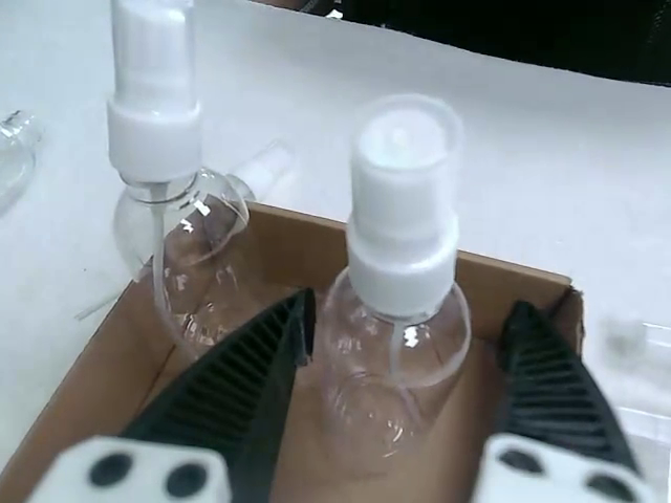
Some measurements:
How far does the spot at (364, 68) lie from the point of view of this shot, in metres? Leave out the unit. -> 0.376
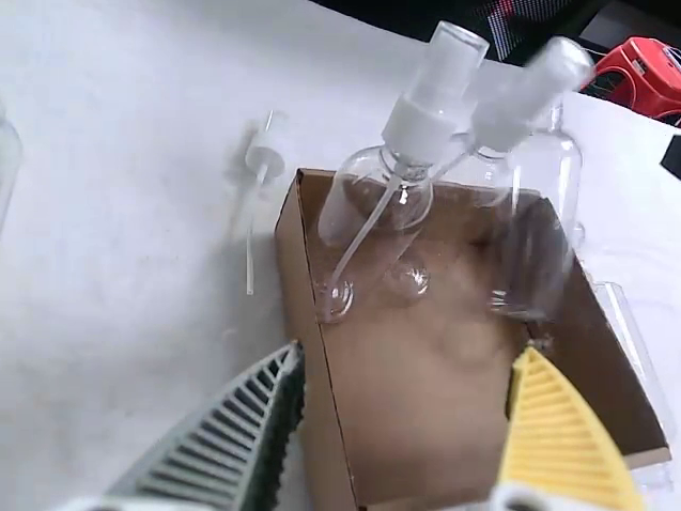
How far does the spot at (360, 420) lie from the point of view of this shot, in metres? Leave out the unit. -> 0.229
